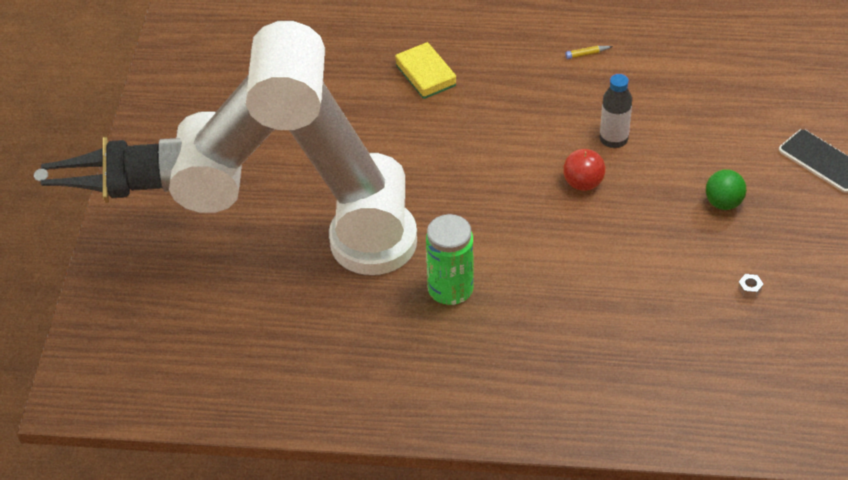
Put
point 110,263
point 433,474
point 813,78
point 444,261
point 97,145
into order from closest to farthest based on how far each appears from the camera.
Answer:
point 444,261
point 110,263
point 813,78
point 433,474
point 97,145

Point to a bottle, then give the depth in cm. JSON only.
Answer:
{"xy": [616, 113], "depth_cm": 262.4}

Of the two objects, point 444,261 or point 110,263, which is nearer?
point 444,261

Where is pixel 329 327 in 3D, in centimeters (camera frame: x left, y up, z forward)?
(14.8, -13.7, 245.2)

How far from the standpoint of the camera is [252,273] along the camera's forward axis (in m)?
2.528

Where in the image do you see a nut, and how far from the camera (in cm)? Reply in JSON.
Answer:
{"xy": [750, 281], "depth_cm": 247.9}

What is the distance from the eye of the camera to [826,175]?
2.622 meters

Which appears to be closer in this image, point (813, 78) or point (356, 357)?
point (356, 357)

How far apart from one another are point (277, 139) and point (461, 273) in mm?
493

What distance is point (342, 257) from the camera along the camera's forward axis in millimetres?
2510

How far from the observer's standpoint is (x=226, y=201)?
7.992 ft

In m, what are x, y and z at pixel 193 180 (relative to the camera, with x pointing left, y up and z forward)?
(0.353, 0.091, 2.400)

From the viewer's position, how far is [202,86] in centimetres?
281.5

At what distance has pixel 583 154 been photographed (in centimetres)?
259.1

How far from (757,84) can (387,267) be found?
2.539 ft

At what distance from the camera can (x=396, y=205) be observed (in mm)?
2442

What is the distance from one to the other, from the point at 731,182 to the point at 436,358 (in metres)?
0.569

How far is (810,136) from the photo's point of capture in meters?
2.681

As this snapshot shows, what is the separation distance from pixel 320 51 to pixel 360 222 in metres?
0.294
